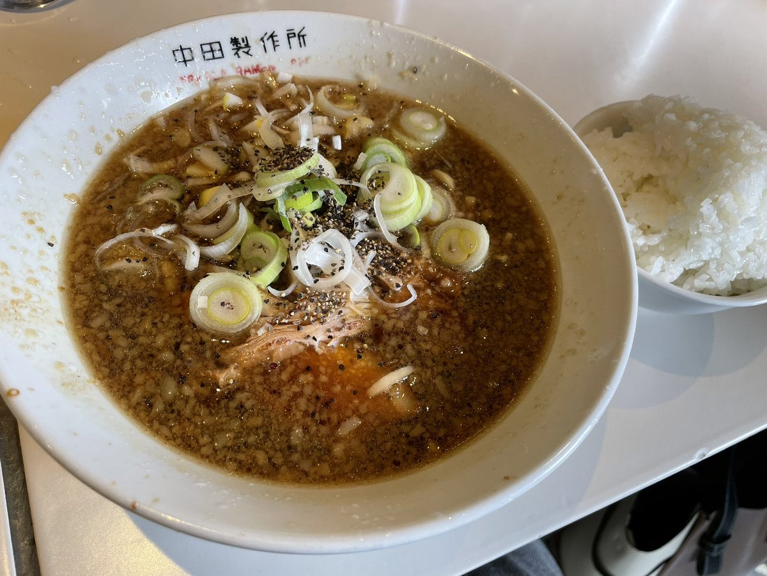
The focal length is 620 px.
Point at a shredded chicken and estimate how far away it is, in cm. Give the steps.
Location: (296, 339)
Endpoints: (224, 358), (368, 321)
Size in pixels = sqrt((368 - 224)**2 + (358 - 321)**2) = 149 px
Actual size ~ 5.0 cm
Depth = focal length * actual size / size in pixels = 620 * 5.0 / 149 = 20.8 cm
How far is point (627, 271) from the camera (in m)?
0.196
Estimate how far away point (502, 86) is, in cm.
23.8
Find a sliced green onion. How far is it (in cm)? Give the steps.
Location: (225, 303)
Endpoints: (189, 304), (261, 302)
Size in pixels = sqrt((261 - 189)**2 + (304 - 302)**2) = 72 px
Actual size ~ 2.4 cm
Depth = focal length * actual size / size in pixels = 620 * 2.4 / 72 = 20.7 cm
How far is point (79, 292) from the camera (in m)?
0.208
